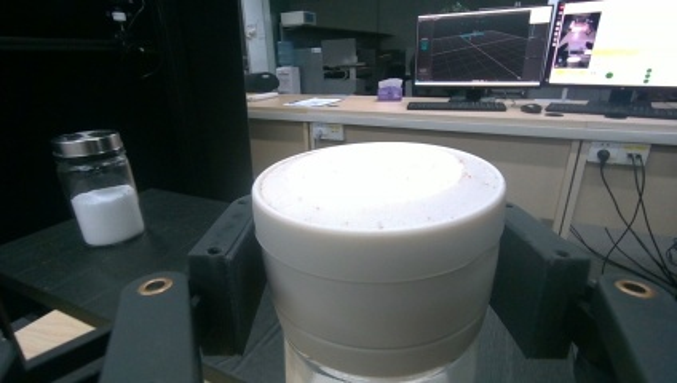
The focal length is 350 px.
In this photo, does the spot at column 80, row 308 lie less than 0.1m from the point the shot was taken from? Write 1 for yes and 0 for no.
0

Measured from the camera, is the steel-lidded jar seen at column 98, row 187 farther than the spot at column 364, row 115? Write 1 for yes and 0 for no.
0

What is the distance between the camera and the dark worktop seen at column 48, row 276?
0.27m

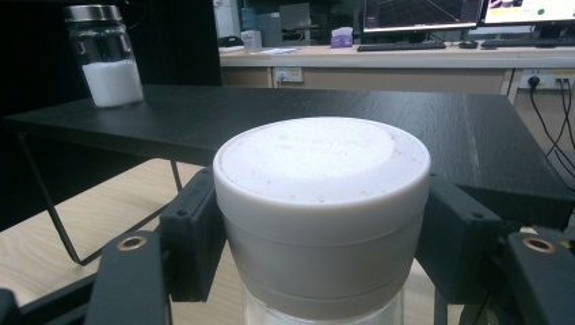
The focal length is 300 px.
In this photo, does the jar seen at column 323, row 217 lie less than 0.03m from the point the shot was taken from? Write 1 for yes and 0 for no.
0

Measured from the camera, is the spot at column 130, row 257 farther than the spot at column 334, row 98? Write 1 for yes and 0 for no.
0

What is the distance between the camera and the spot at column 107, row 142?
0.24m

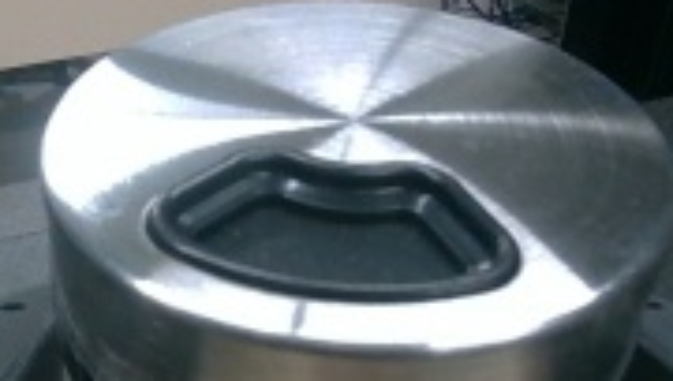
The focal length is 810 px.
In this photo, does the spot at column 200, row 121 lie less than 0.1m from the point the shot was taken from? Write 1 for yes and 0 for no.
1

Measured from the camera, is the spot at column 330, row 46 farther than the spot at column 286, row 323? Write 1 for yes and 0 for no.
1

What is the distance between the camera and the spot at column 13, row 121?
1.94m

